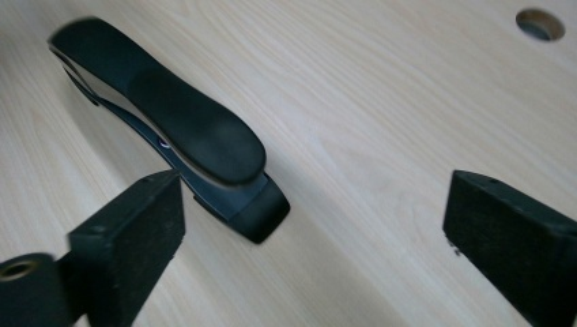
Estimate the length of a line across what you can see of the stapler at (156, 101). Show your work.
True size ≈ 21.2 cm
Edge pixels: (71, 22), (282, 219)
Apparent size = √((282 − 71)² + (219 − 22)²) = 289 px
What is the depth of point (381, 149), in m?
0.251
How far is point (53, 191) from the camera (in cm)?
23.2
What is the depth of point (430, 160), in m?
0.248
